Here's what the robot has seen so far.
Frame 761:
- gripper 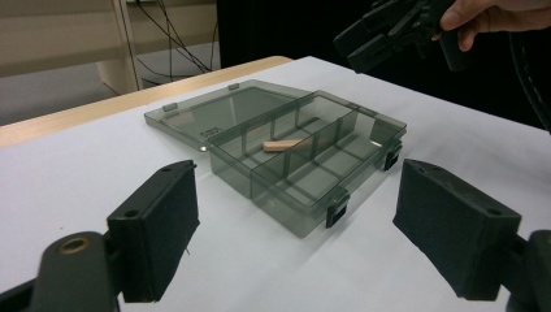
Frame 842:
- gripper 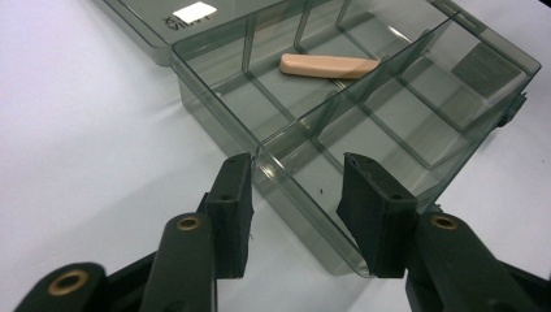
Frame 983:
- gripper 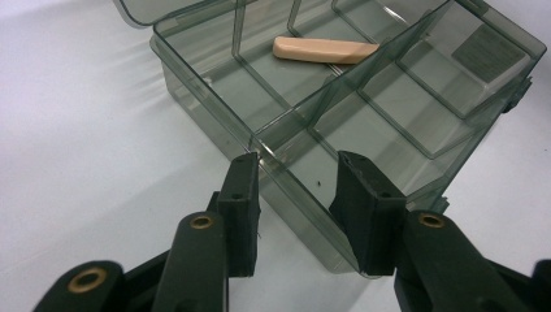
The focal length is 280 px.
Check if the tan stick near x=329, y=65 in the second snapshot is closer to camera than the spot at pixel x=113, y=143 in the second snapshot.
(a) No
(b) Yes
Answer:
a
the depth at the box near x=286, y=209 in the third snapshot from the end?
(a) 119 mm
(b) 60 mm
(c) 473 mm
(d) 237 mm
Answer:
d
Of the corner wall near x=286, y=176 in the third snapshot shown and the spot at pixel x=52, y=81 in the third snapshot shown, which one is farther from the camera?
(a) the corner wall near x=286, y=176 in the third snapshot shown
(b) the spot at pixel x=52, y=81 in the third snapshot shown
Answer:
b
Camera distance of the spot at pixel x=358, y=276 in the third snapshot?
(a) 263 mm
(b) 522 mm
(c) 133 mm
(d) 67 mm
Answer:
c
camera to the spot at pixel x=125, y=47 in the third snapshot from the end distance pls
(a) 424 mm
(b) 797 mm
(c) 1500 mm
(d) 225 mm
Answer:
c
